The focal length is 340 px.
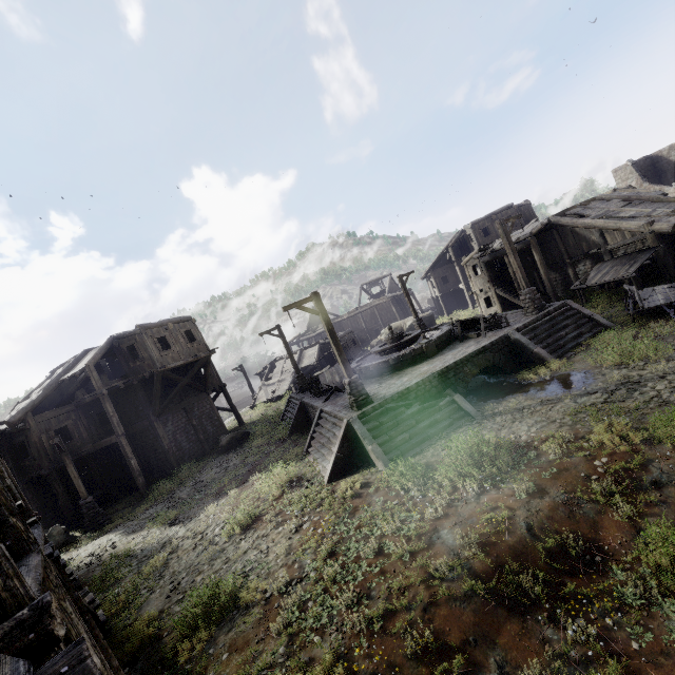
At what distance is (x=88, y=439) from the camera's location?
66.7 ft

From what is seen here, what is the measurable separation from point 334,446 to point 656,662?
9359mm

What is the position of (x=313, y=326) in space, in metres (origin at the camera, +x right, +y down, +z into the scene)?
(-3.79, -1.77, 53.94)

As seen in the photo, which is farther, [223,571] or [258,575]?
[223,571]

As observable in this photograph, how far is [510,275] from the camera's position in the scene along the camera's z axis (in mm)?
27016

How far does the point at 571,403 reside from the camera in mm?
9961

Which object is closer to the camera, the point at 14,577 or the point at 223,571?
the point at 14,577

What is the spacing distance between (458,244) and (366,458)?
3626 centimetres

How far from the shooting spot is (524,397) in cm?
1164

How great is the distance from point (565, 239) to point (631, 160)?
826 inches

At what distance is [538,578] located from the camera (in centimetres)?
573

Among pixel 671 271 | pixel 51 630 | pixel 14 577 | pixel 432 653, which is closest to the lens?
pixel 51 630

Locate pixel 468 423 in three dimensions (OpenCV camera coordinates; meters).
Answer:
(4.43, 2.90, 11.38)

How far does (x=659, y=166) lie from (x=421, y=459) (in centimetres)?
4623

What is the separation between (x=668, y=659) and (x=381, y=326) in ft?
139

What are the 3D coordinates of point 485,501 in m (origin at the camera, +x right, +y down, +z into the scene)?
(3.28, 3.63, 7.47)

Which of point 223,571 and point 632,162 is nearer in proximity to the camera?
point 223,571

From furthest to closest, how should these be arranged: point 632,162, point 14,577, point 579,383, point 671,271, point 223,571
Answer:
point 632,162 → point 671,271 → point 579,383 → point 223,571 → point 14,577

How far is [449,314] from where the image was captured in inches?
1658

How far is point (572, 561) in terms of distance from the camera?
590 cm

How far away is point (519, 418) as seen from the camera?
10391 mm

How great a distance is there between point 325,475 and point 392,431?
2958mm

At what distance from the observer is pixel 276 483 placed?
13.0m
